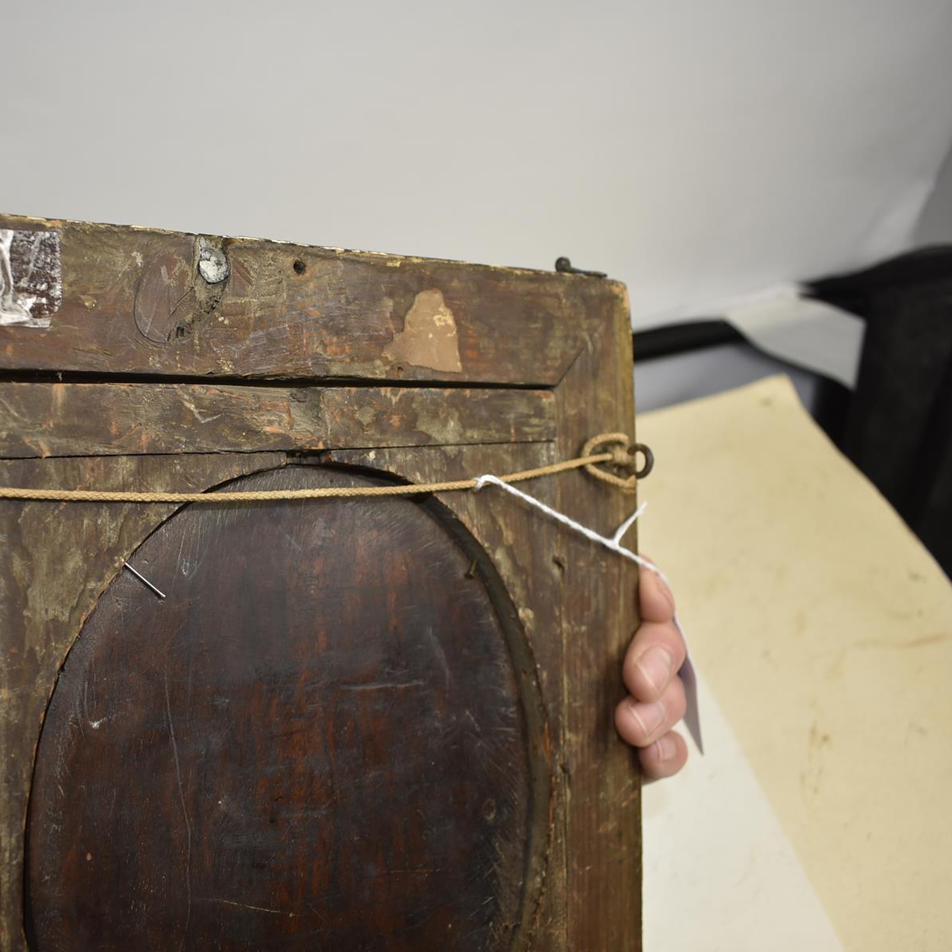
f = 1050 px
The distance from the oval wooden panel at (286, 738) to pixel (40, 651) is 10 cm.
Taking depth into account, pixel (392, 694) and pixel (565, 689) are 8 cm apart.
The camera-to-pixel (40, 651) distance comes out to 34 cm.
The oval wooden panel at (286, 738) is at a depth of 39 cm.
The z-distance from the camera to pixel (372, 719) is 41 cm.
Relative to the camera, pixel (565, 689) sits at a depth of 44 cm.
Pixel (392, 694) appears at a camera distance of 41 cm.
